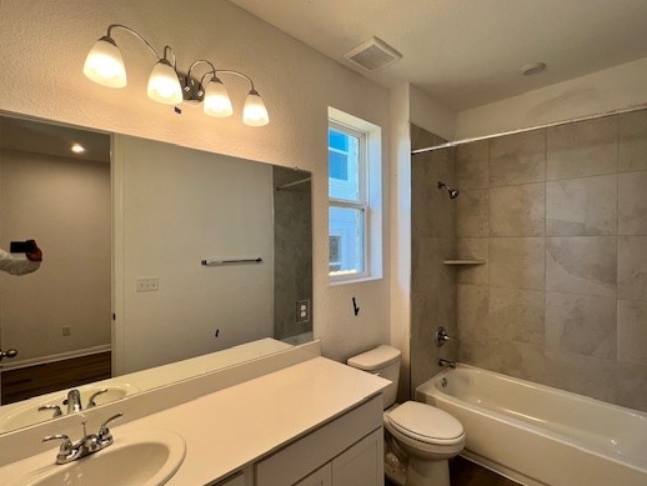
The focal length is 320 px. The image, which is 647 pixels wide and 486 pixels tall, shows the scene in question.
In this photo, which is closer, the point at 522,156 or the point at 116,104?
the point at 116,104

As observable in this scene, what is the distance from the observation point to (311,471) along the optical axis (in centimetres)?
118

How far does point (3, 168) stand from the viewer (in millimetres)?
1090

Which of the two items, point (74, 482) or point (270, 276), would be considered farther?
point (270, 276)

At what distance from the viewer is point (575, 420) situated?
2076mm

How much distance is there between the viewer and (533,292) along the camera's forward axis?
2299mm

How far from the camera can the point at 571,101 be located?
2.16 metres

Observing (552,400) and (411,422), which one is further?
(552,400)

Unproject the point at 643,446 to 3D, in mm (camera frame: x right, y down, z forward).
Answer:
(1953, 1237, 1770)

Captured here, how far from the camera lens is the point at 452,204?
271 cm

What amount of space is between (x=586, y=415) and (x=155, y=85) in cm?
310

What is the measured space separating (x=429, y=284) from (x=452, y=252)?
48 centimetres

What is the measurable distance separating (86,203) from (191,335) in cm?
66

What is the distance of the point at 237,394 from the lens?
1.43 meters

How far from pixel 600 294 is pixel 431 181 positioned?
4.54 feet

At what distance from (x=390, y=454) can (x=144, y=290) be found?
5.66 ft

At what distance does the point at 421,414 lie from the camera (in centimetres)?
185

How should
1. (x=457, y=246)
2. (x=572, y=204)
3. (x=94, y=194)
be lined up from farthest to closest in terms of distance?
(x=457, y=246), (x=572, y=204), (x=94, y=194)

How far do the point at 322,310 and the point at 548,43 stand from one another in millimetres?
2049

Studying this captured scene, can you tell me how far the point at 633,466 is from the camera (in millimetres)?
1436

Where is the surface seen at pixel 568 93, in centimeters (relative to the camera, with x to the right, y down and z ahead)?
(178, -108, 217)

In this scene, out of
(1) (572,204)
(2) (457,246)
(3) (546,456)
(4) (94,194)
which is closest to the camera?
(4) (94,194)

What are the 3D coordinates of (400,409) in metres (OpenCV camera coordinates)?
(0.48, 1.03, 1.92)
